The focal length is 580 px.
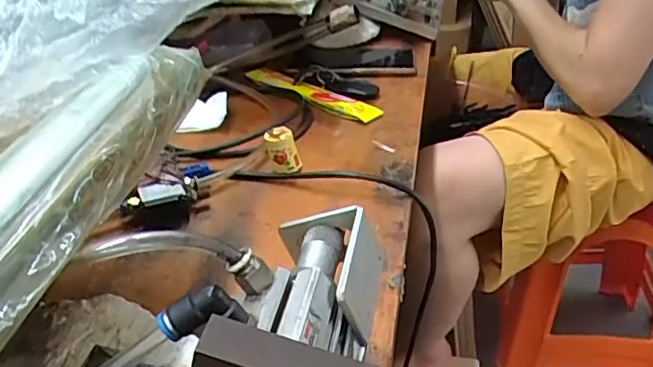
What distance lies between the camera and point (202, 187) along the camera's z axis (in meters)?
0.505

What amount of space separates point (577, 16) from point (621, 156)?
0.208m

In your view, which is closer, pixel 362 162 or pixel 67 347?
pixel 67 347

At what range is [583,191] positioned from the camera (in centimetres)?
75.3

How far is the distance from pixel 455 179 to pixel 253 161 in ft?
0.920

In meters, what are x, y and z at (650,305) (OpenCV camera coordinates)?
(0.766, 0.289, 1.372)

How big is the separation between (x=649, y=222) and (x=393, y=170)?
58.7 centimetres

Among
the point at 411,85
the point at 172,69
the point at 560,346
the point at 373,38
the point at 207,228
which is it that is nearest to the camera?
the point at 172,69

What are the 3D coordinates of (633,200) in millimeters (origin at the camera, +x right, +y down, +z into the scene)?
(431, 24, 816)

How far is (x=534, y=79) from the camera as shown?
0.953 metres

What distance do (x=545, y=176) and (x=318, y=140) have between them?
0.318 meters

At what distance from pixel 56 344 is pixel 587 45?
66.4 centimetres

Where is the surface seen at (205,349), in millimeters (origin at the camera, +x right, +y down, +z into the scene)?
(-45, 62, 217)

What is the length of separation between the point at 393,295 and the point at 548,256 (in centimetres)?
49.1

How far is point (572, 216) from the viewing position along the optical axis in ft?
2.508

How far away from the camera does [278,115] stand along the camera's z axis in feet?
2.073

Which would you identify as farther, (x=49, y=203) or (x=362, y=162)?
(x=362, y=162)

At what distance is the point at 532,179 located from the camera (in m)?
0.735

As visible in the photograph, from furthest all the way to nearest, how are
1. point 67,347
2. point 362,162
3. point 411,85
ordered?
point 411,85
point 362,162
point 67,347

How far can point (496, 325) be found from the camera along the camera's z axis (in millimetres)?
1366

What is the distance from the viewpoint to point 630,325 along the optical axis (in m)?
1.383

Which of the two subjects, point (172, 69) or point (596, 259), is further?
point (596, 259)

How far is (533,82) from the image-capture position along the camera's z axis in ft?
3.160
